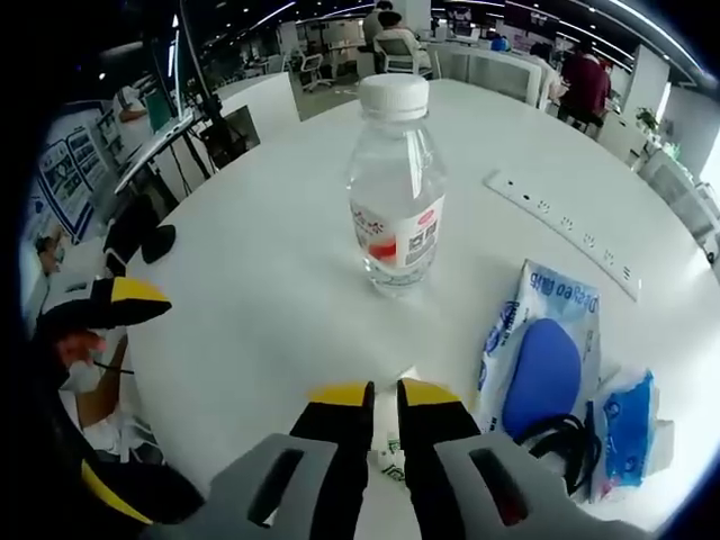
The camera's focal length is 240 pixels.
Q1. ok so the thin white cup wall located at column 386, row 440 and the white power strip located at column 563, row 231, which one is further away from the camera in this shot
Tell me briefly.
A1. Farther: the white power strip

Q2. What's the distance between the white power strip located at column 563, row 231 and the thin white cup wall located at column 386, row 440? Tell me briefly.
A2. I'd say 37.6 cm.

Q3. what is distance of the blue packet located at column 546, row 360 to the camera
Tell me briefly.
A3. Its depth is about 17.8 cm.

